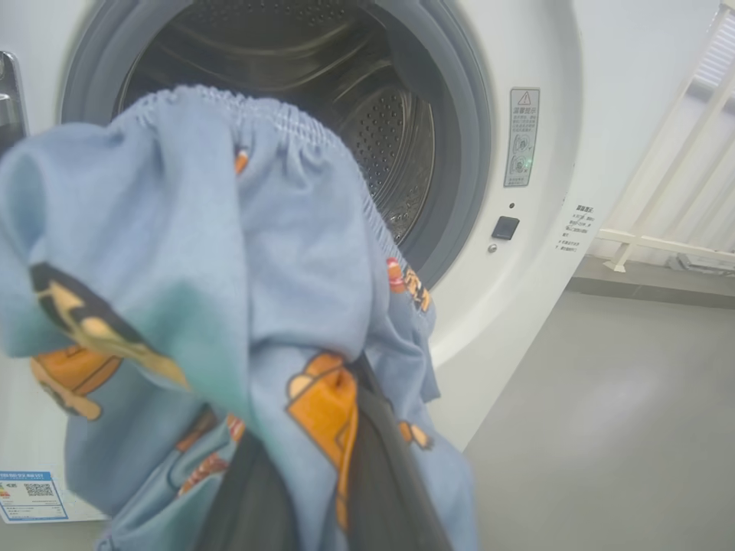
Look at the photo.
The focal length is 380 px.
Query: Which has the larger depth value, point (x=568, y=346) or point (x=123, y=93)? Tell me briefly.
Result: Of point (x=568, y=346) and point (x=123, y=93), the one farther from the camera is point (x=568, y=346).
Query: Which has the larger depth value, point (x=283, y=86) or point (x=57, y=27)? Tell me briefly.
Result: Of point (x=283, y=86) and point (x=57, y=27), the one farther from the camera is point (x=283, y=86).
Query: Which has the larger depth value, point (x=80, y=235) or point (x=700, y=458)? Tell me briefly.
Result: Of point (x=80, y=235) and point (x=700, y=458), the one farther from the camera is point (x=700, y=458).
